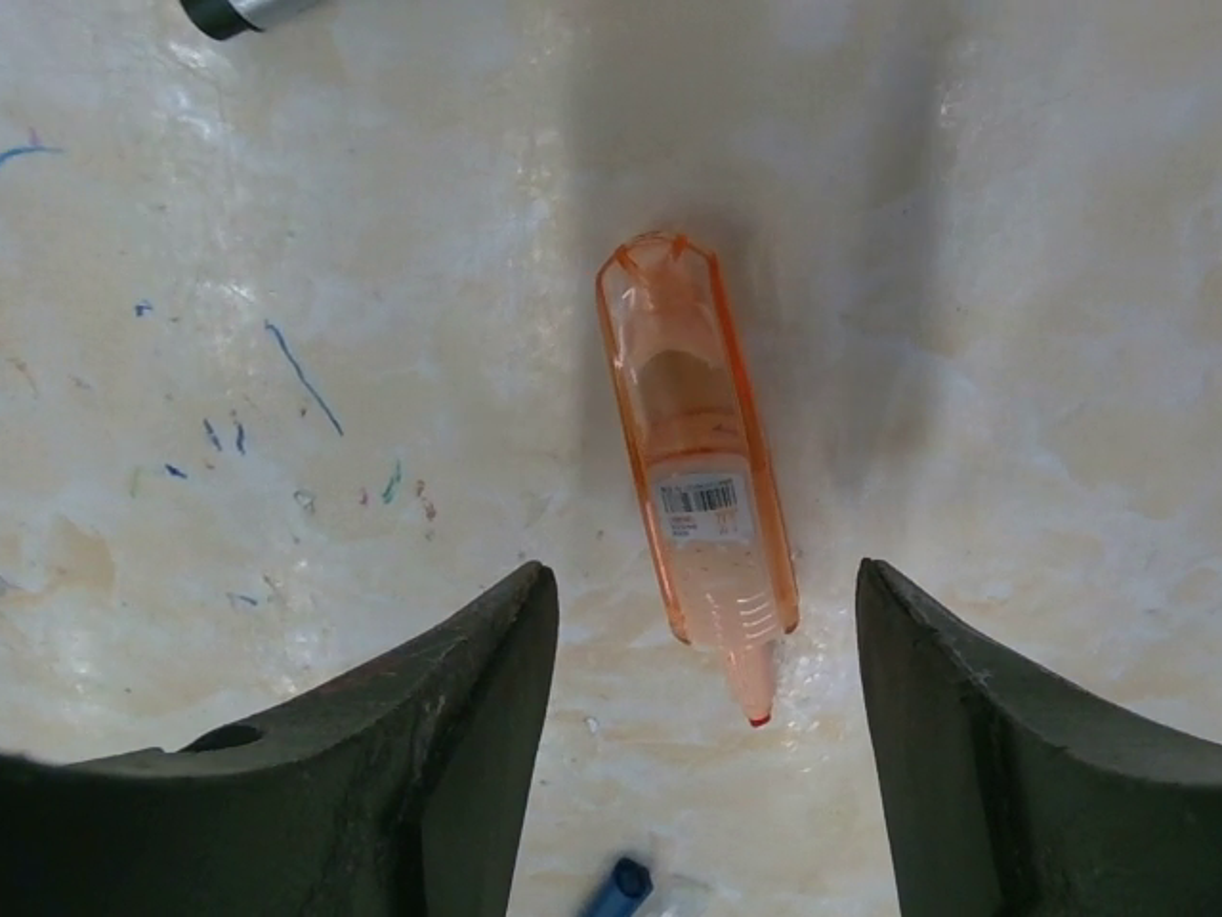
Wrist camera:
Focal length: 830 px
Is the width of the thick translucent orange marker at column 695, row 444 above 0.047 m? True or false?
false
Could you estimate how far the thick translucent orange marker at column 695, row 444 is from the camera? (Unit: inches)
5.6 in
